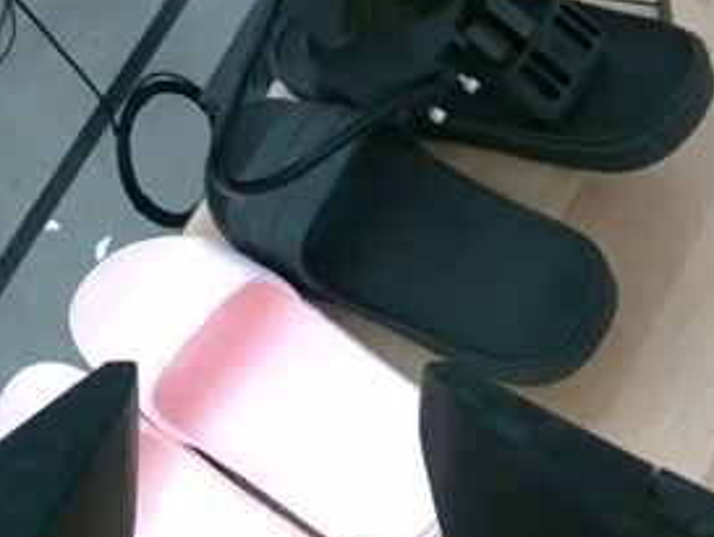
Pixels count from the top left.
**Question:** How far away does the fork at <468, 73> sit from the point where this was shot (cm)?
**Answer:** I can't tell, because I don't see any fork.

**Question:** Depth estimate for the pink slides at <257, 383>, please. Measure in cm.
**Answer:** The pink slides at <257, 383> lie at roughly 40.8 cm from the camera.

